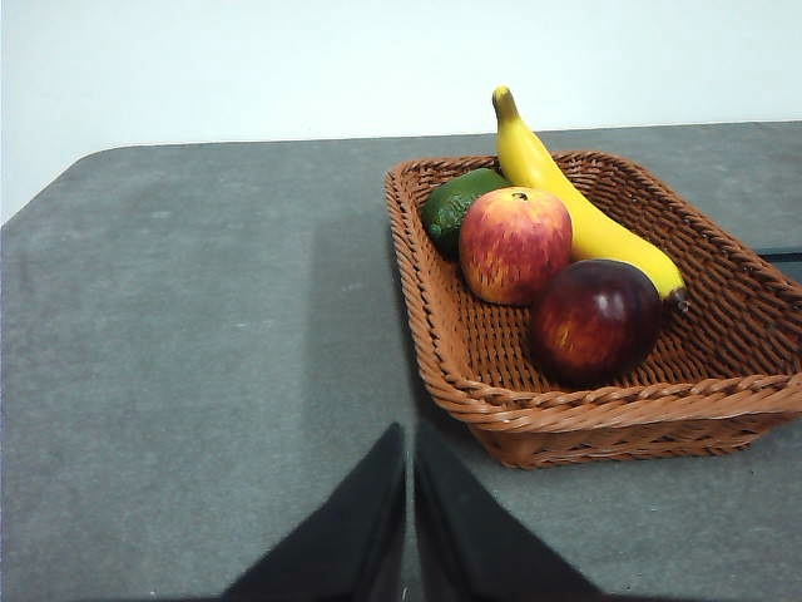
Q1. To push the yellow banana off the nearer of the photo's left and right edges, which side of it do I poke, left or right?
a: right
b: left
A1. b

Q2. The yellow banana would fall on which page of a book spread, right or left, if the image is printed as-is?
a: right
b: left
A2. a

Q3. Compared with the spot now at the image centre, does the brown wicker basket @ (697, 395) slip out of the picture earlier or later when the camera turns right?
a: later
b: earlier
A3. a

